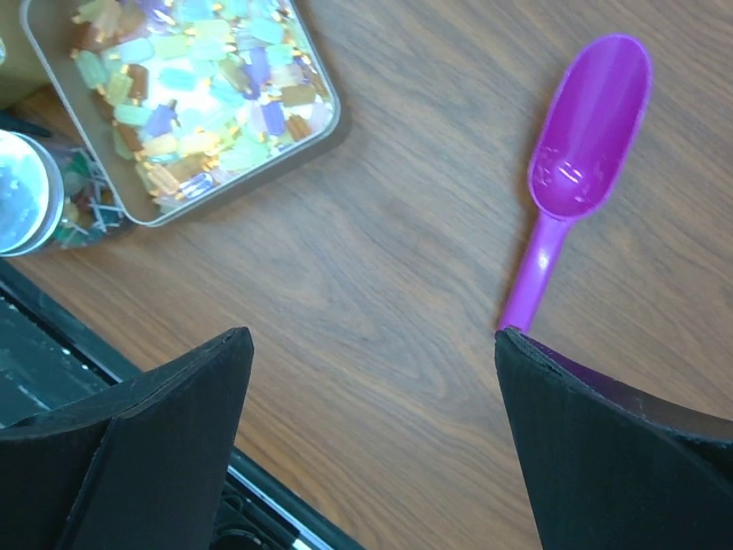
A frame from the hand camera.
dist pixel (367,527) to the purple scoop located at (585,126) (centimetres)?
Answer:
Looks like 40.0 cm.
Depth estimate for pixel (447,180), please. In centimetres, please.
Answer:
It's about 36.6 cm away.
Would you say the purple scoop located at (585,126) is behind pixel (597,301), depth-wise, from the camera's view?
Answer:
no
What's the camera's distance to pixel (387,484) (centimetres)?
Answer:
That's 42.2 cm.
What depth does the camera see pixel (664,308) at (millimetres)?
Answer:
I'd estimate 365 mm.
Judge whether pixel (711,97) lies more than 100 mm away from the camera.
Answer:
yes
